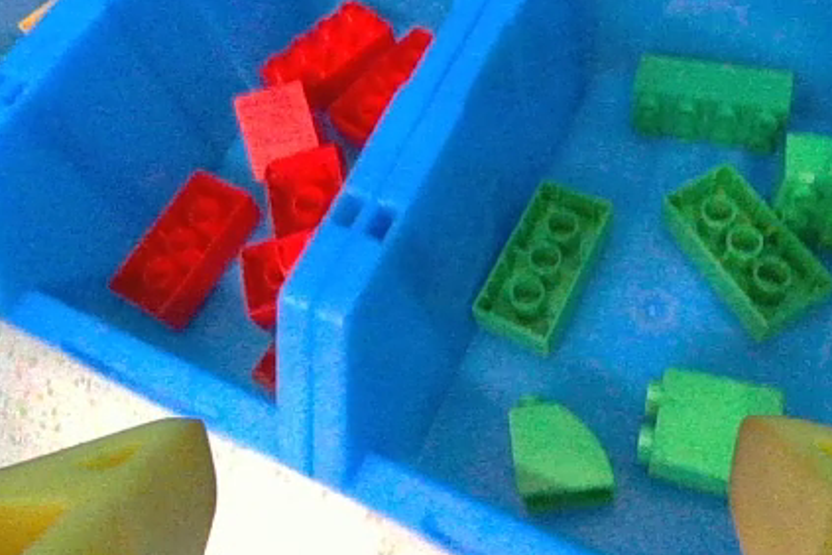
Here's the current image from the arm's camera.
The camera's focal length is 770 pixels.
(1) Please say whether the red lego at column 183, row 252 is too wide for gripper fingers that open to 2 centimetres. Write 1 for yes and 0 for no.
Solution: 1
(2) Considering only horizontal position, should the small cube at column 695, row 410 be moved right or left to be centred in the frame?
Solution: left
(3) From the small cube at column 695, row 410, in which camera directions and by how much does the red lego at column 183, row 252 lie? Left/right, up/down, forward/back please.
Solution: 19.3 centimetres to the left, 4.3 centimetres up and 7.6 centimetres forward
